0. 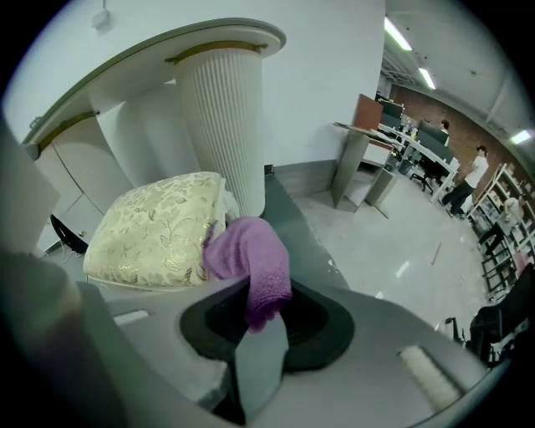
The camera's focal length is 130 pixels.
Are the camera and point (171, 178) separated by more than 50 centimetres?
nope
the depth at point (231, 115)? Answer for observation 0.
29.5 centimetres
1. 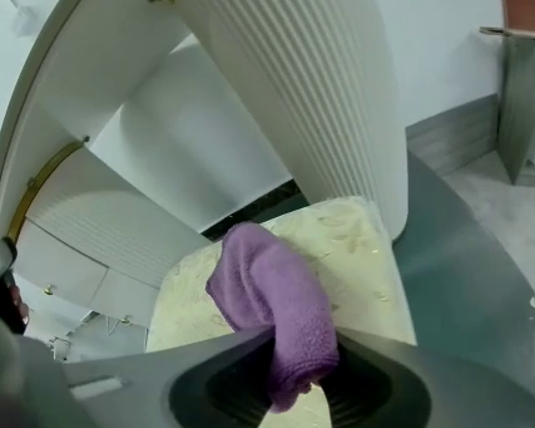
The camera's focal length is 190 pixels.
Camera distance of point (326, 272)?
13.7 centimetres
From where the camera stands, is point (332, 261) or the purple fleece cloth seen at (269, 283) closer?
the purple fleece cloth seen at (269, 283)
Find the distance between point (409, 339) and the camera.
9.4 centimetres
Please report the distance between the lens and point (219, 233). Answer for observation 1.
103.5 centimetres
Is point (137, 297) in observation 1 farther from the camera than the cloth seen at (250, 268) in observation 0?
yep
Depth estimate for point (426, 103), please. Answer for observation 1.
59.6 centimetres
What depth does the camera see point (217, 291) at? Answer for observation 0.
7.2 centimetres
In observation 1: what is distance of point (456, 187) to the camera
69.2 centimetres
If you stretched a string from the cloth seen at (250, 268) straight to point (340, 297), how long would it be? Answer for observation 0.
7.0 centimetres
